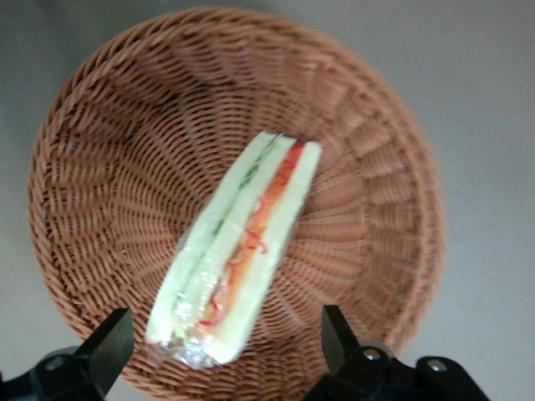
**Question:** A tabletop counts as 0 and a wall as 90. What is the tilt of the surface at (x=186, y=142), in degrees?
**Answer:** 6 deg

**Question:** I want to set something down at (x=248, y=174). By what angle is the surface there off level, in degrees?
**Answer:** 49 deg

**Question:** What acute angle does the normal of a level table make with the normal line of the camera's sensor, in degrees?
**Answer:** 14 deg

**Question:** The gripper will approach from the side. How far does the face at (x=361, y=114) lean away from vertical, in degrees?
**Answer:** 28 deg

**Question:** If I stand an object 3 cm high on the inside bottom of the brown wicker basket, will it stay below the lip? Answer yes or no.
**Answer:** Yes

